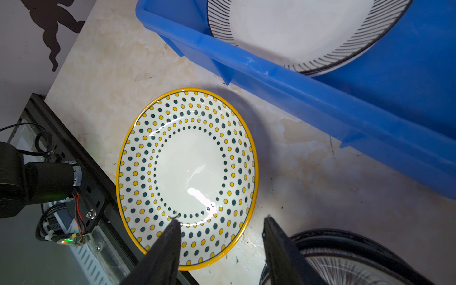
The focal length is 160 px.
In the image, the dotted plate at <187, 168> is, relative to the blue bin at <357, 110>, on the left.
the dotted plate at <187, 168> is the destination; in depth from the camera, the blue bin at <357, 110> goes farther
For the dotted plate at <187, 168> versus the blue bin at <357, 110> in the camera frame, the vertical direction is down.
